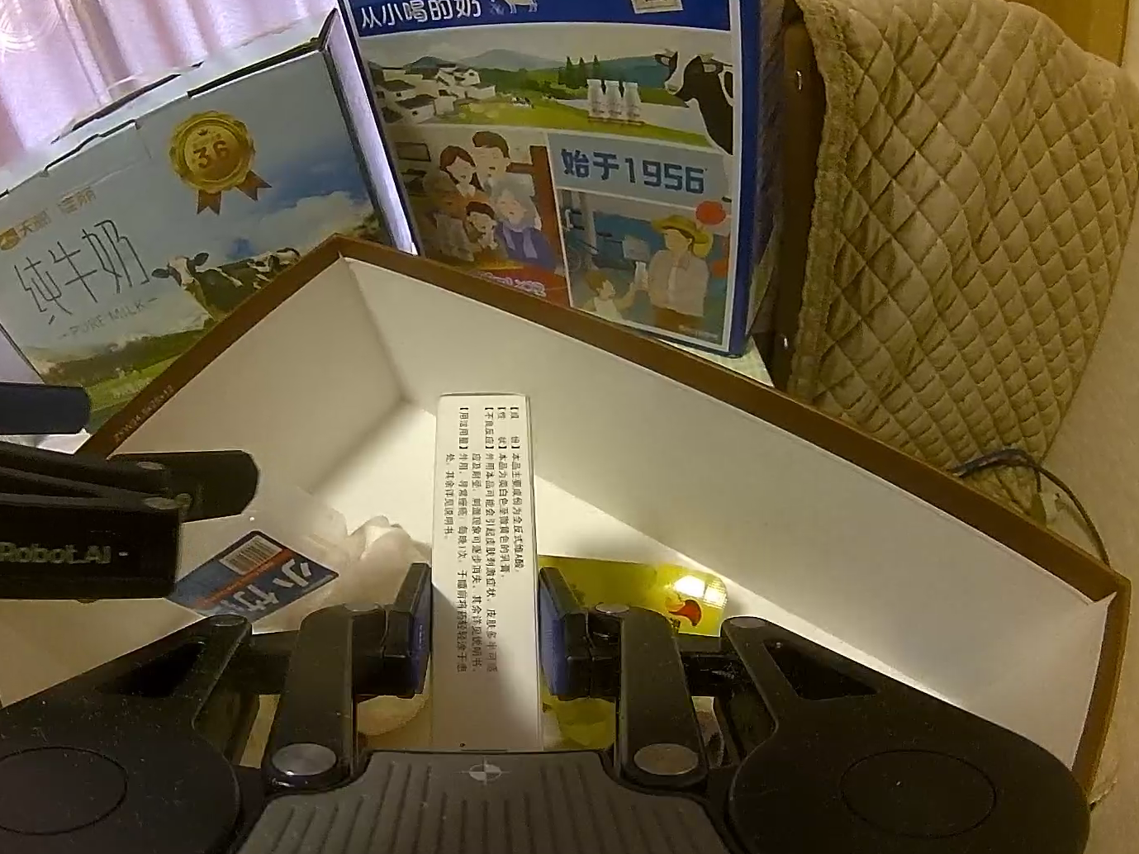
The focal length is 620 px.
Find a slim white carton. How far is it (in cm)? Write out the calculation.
Pixel: (484, 565)
Edges: (432, 572), (537, 572)
Apparent size = 537 − 432 = 105 px
Physical size ≈ 2.3 cm
Distance from the camera = focal length × physical size ÷ apparent size = 620 × 2.3 ÷ 105 = 13.6 cm
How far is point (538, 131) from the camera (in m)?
0.291
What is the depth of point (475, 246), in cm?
38.0
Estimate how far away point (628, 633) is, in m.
0.089
